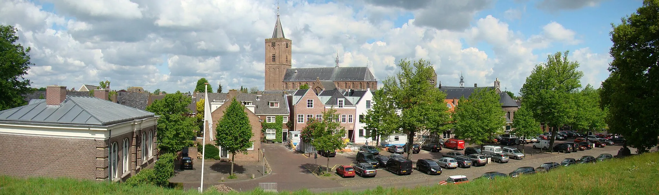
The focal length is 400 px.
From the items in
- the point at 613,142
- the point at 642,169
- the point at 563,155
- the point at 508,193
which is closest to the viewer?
the point at 508,193

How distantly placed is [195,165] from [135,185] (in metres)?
18.2

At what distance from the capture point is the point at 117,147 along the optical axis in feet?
69.7

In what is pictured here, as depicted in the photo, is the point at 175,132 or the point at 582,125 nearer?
the point at 175,132

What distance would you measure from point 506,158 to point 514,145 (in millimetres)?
17257

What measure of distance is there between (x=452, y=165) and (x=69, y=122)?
28745 mm

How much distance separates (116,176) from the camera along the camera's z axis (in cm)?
2145

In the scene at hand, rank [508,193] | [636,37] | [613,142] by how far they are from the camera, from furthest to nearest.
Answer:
1. [613,142]
2. [636,37]
3. [508,193]

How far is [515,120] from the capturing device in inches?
1826

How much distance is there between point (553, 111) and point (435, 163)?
20.9 meters

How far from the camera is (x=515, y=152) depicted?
42.4 meters

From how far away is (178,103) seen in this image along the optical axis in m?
30.1

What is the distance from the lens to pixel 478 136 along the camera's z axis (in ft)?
132

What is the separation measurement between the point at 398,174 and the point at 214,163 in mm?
17395

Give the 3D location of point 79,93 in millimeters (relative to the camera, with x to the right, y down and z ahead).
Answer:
(-33529, -561, 54000)

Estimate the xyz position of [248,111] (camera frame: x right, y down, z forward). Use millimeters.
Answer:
(-8050, 1414, 40188)

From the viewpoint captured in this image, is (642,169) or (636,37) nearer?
(642,169)

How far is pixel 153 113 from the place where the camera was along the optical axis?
2812cm

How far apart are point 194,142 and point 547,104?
127 feet

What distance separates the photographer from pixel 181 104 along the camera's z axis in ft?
99.4

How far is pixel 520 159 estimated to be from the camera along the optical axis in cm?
4166

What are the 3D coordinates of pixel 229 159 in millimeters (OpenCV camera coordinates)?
(-9861, 6117, 39844)

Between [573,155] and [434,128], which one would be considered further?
[573,155]
